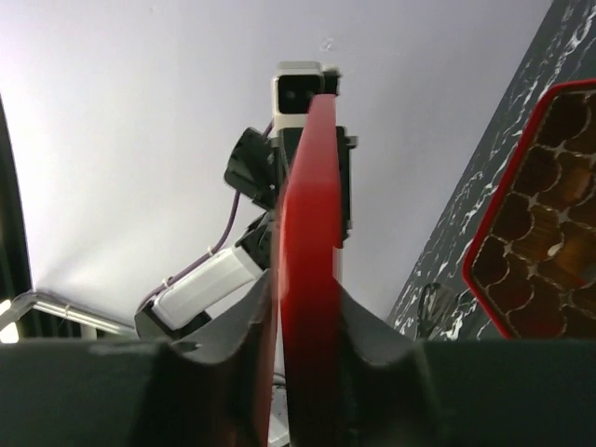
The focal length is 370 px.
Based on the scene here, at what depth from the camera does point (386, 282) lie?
80.5 cm

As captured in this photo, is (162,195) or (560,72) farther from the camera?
(162,195)

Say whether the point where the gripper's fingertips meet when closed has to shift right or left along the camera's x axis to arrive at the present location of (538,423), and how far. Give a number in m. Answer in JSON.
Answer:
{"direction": "right", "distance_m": 0.021}

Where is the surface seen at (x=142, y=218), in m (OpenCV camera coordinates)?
(-0.366, -0.021, 0.838)

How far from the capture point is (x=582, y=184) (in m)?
0.260

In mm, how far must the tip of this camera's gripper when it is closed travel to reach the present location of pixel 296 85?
234

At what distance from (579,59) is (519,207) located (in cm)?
18.9

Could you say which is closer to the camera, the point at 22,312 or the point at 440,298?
the point at 440,298

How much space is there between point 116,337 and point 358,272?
28.50 inches

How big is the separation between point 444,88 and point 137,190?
25.47 inches

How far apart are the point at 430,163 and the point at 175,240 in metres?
0.583

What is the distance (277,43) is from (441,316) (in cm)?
49.6

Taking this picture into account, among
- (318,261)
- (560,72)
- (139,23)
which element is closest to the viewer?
(318,261)

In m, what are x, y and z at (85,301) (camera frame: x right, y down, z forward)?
(-0.617, 0.210, 1.030)

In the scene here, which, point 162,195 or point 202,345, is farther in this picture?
point 162,195

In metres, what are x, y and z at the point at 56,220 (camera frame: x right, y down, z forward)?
(-0.608, -0.018, 0.895)

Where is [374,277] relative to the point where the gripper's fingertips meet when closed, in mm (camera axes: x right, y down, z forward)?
(163, 92, 656)

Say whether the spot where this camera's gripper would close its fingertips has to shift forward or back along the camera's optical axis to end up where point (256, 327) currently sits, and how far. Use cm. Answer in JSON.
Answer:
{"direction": "back", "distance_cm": 5.7}

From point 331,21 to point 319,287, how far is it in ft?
1.918

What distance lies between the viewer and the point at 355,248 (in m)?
0.774

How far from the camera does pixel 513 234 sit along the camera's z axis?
1.049 feet

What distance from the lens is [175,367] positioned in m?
0.042

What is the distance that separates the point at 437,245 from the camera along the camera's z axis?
0.613 m

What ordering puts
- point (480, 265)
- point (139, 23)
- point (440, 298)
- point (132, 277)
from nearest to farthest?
point (480, 265) < point (440, 298) < point (139, 23) < point (132, 277)

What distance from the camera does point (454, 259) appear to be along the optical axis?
523 millimetres

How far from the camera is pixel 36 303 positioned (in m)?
1.017

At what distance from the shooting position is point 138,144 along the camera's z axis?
74.2 cm
